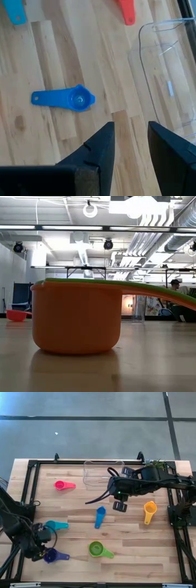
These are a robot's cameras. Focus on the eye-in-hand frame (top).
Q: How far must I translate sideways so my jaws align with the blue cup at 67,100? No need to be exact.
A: left by 12 cm
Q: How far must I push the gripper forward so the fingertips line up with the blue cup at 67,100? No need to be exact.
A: 26 cm
